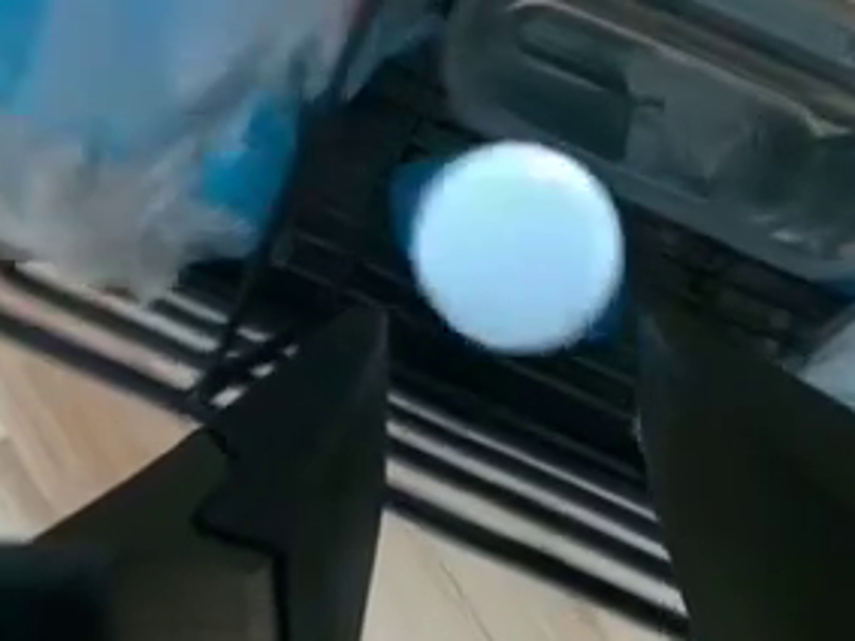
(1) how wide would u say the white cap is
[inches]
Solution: 0.9 inches
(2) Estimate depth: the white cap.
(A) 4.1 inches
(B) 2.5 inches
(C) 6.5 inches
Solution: (A)
